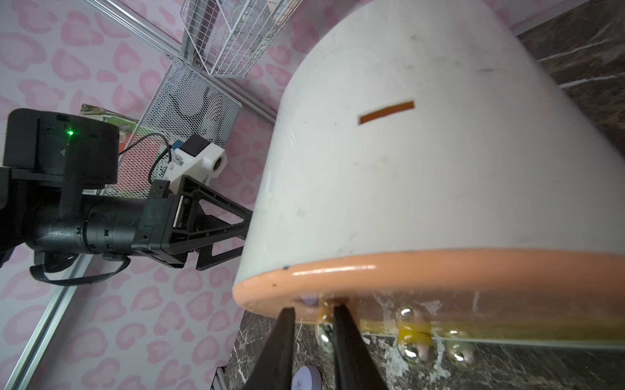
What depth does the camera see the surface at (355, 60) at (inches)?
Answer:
4.2
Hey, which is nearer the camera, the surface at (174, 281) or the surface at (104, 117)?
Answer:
surface at (104, 117)
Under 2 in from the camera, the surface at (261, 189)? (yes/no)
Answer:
no
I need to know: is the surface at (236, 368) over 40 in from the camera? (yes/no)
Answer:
no
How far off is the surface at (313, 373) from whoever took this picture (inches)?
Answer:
13.8
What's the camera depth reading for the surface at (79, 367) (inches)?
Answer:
19.1
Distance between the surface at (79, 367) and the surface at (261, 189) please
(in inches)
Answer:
27.8
